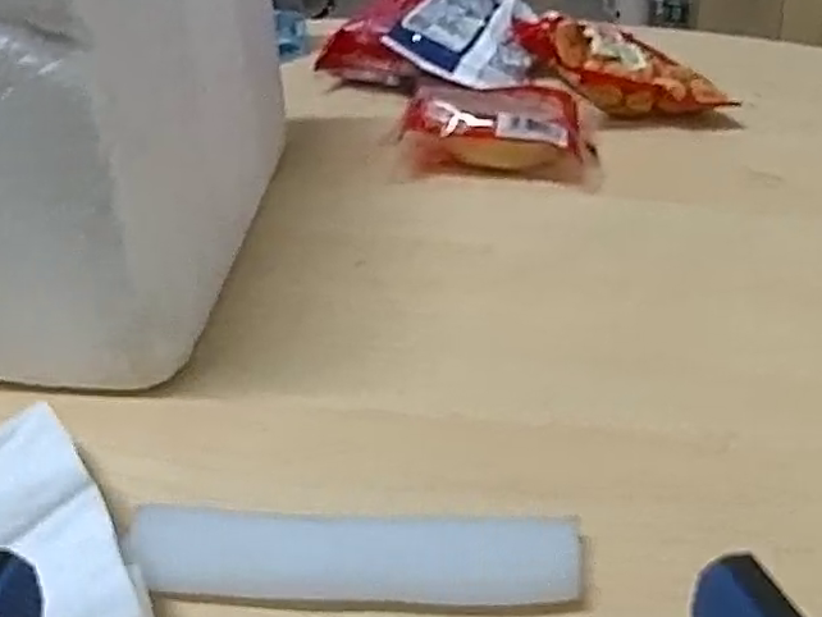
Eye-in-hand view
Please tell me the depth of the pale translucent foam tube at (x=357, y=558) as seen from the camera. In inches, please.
about 6.8 in

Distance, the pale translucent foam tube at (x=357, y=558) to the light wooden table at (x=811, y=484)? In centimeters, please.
about 12.1 cm

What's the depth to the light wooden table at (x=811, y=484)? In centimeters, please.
about 18.2 cm

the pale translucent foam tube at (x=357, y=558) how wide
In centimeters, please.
about 2.2 cm

